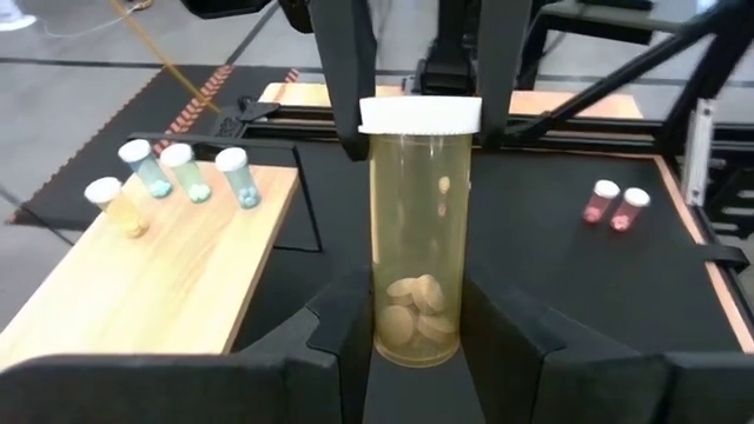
To approach the pink bottle at pixel (606, 190) from the side facing the white cap at pixel (409, 116), do I come in from the left or right, in the camera view?
=> left
Suppose you stand behind the camera facing the same way. Which shoulder, right or left, is the pink bottle at pixel (606, 190) farther from?
=> left
Of the white cap at pixel (409, 116) and the pink bottle at pixel (606, 190), is the pink bottle at pixel (606, 190) the one that isn't nearer the camera?
=> yes
